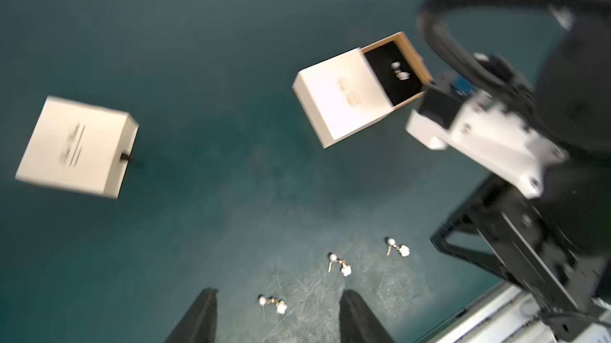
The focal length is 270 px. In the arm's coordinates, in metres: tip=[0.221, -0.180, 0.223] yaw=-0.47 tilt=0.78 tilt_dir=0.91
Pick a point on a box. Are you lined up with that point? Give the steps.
Box: pixel (82, 136)
Going straight down, the gripper lands at: (243, 263)
Gap right in the image ≈ -0.166 m
Gap up in the image ≈ 0.117 m
Image right, in the arm's axes = (cos(yaw), sin(yaw)) = (cos(-0.47), sin(-0.47)) = (0.892, -0.453)
Image up, in the arm's axes = (-sin(yaw), cos(yaw)) = (0.453, 0.892)
Move = gap right × image right + gap up × image up = -0.166 × (0.892, -0.453) + 0.117 × (0.453, 0.892) = (-0.095, 0.180) m
Target = tip + move = (0.221, -0.180) + (-0.095, 0.180) = (0.126, 0.000) m
Length of the move = √((-0.095)² + 0.180²) = 0.204 m
Lined up (within 0.02 m)? 0.204 ≥ 0.02, so no
